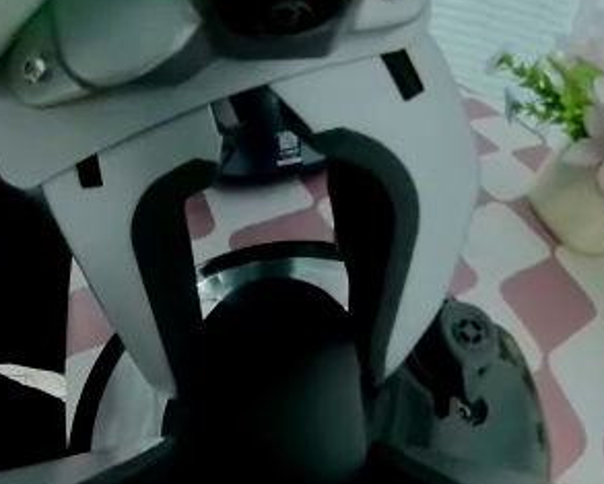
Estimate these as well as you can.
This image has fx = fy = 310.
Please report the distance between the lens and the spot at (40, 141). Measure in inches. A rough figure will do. Maybe 3 in.
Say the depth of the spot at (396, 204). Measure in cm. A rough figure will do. Close to 9 cm.
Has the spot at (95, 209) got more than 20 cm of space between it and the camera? no
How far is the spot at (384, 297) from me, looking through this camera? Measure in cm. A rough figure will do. 10 cm from the camera.
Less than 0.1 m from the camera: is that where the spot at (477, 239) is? no
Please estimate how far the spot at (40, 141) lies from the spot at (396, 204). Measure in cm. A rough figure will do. ~10 cm
